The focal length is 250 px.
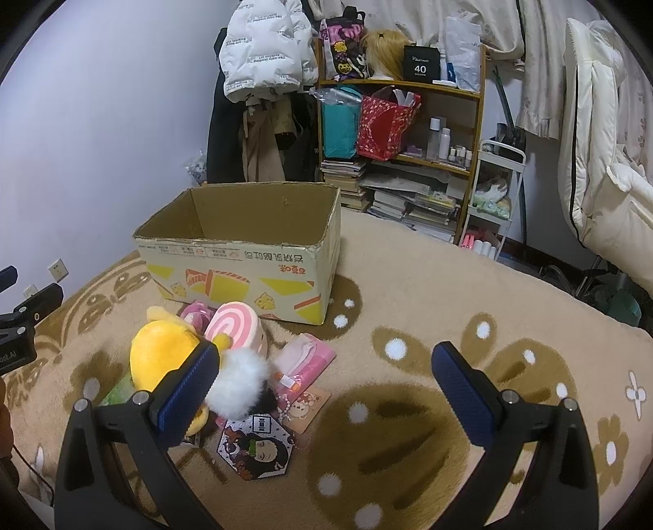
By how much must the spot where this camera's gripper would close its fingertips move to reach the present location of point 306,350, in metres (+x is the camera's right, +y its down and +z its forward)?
(-0.020, 0.043, 0.113)

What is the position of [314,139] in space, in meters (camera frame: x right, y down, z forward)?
(-0.056, -0.668, 1.160)

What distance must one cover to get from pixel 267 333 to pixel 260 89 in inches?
38.28

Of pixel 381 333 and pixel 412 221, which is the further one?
pixel 412 221

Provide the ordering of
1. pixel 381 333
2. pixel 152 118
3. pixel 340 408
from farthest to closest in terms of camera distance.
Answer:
pixel 152 118 → pixel 381 333 → pixel 340 408

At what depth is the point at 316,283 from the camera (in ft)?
0.792

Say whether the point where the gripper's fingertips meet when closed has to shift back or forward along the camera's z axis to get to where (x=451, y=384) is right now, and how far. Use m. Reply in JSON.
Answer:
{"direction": "back", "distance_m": 0.049}

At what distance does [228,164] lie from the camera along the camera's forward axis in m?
1.037

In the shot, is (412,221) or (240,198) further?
(412,221)

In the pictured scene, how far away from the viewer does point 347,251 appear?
1.323 ft

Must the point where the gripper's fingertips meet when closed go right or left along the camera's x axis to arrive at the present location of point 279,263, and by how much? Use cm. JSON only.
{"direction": "left", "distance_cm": 4.3}

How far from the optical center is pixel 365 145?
2.989 feet

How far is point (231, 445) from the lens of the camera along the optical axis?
168 millimetres

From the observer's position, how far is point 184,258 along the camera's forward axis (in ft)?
0.811

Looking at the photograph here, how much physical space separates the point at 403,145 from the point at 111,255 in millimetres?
1467

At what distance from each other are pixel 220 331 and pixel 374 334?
167 mm

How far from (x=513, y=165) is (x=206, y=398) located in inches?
41.43

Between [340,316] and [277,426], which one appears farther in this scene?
[340,316]

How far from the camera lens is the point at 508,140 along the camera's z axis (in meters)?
0.650

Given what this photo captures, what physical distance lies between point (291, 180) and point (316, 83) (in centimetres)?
50.8

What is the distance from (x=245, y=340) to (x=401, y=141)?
0.966 m

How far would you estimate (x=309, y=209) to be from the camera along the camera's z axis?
0.346 metres

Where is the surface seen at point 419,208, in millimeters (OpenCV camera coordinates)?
(422, -281, 1057)

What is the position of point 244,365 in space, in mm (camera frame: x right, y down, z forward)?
(-63, 75, 180)

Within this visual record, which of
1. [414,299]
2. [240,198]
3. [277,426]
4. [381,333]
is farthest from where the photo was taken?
[240,198]

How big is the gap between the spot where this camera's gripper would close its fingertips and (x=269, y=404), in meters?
0.112

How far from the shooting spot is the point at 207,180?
3.542ft
